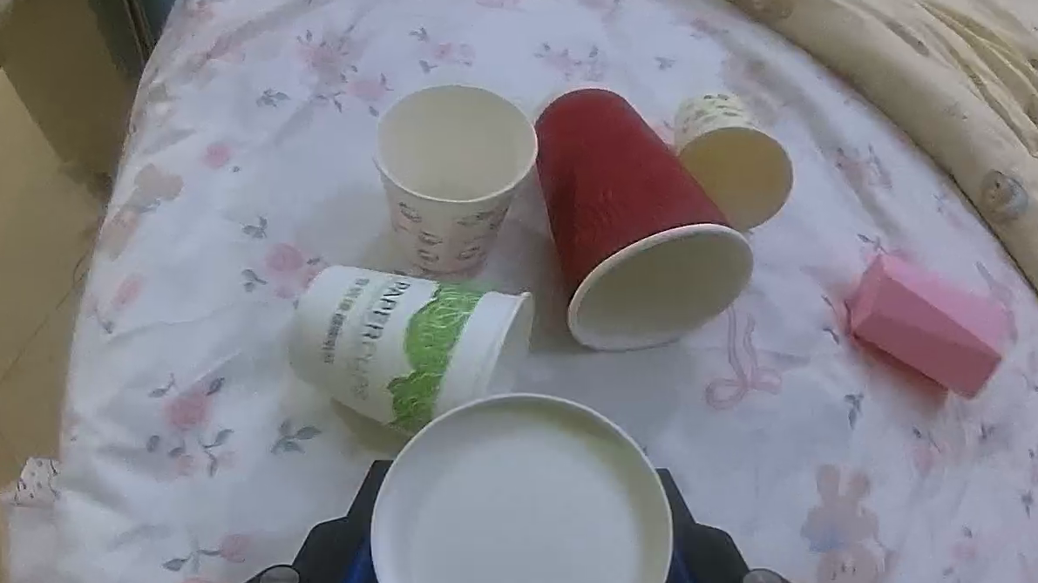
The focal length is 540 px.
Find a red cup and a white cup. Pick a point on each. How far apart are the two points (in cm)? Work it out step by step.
Red cup: at (654, 261), depth ≈ 20.6 cm
White cup: at (402, 348), depth ≈ 18.2 cm
Difference across the image ≈ 10.0 cm
Depth difference = 20.6 - 18.2 = 2.4 cm
Distance = sqrt(difference across the image^2 + depth difference^2) = sqrt(10.0^2 + 2.4^2) = 10.3 cm
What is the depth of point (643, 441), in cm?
24.4
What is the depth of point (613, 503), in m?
0.091
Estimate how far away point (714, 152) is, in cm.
26.0
